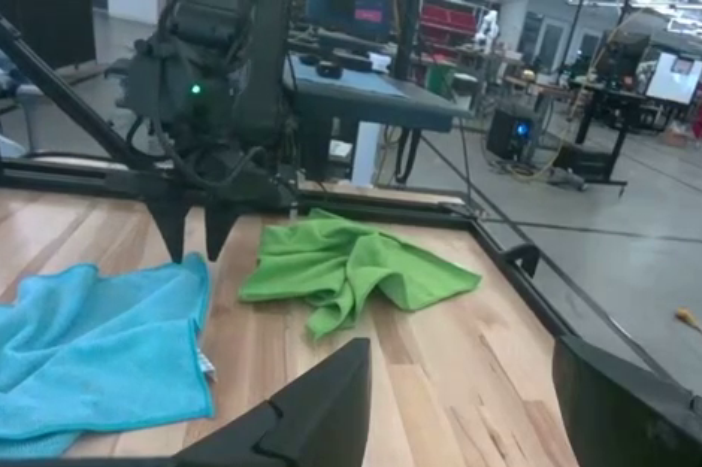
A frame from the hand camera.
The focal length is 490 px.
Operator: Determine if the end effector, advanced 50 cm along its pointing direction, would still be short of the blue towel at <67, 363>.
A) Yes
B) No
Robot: B
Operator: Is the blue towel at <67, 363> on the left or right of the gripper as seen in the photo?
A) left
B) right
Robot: A
